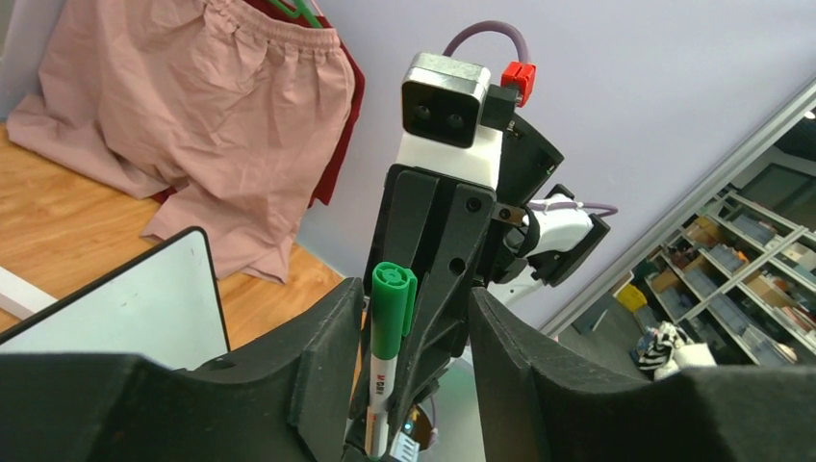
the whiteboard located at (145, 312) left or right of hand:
Left
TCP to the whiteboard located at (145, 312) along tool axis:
10.5 cm
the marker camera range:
13.0 cm
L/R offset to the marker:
0.7 cm to the left
